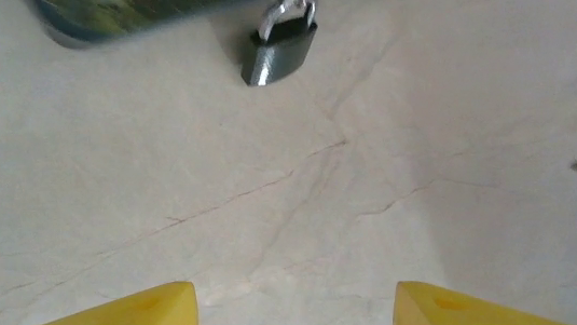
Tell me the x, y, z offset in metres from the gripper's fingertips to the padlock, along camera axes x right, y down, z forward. (-0.006, -0.077, 0.082)
